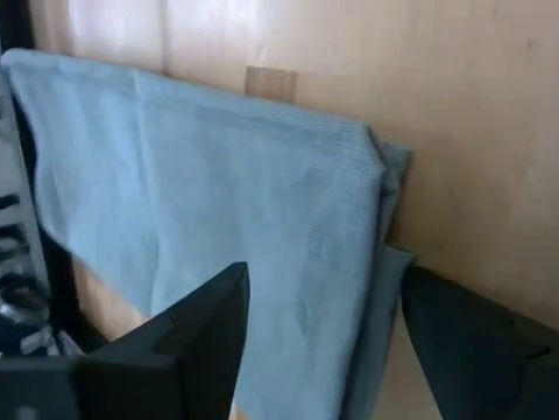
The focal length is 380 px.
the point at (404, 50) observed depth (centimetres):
7.5
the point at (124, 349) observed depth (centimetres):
6.1
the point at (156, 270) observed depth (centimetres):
17.8
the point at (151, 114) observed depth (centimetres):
14.5
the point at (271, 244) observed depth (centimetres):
11.8
